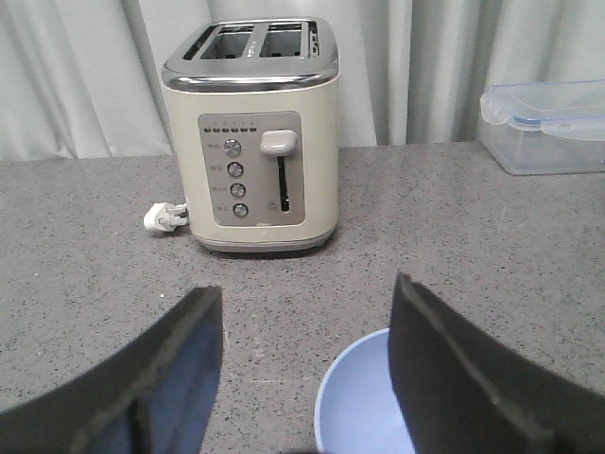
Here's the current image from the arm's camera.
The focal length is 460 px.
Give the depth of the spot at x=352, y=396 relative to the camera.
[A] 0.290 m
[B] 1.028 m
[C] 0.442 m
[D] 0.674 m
A
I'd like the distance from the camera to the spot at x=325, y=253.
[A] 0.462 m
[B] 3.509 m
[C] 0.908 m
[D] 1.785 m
A
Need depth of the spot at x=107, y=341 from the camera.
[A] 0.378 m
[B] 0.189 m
A
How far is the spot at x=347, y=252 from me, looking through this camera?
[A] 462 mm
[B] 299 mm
A
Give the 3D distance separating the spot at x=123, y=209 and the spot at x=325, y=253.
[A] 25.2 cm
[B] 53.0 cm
A
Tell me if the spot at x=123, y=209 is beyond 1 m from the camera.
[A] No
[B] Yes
A
